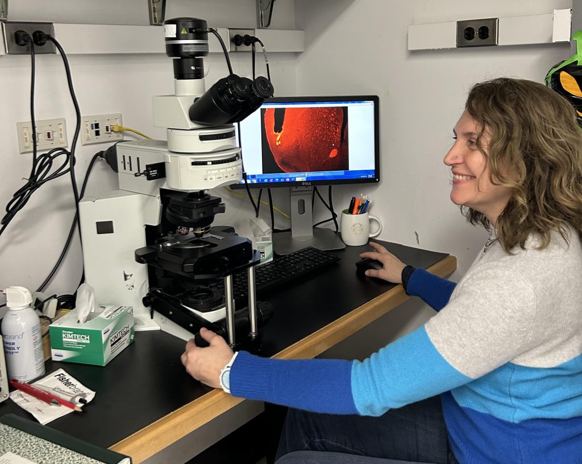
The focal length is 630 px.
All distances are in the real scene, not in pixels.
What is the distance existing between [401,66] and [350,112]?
0.69 feet

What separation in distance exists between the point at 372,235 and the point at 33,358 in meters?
1.25

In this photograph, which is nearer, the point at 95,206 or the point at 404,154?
the point at 95,206

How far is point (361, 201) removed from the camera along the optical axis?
6.89ft

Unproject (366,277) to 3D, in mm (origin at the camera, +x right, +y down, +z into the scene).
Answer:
(215, 130, 1788)

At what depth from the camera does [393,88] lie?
79.0 inches

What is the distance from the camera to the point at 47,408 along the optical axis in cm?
113

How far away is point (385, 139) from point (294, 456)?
1103mm

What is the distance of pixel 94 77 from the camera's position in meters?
1.66

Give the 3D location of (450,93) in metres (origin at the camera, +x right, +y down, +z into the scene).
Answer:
(0.48, -0.42, 1.88)

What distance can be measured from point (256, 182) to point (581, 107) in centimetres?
96

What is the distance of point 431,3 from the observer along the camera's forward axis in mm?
1859

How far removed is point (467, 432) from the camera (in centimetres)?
125

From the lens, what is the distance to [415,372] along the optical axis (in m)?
1.07

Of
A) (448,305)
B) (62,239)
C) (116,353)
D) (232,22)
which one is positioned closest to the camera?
(448,305)

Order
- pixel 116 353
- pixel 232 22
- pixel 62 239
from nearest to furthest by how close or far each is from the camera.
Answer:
pixel 116 353
pixel 62 239
pixel 232 22

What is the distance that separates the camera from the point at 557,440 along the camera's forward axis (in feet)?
3.86

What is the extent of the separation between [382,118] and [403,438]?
1.04 metres

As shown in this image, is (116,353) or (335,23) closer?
(116,353)

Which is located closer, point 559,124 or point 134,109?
point 559,124

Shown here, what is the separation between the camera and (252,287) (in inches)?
51.8

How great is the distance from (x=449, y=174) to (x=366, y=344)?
28.6 inches

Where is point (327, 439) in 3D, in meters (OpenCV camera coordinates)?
(0.09, 0.50, 1.50)
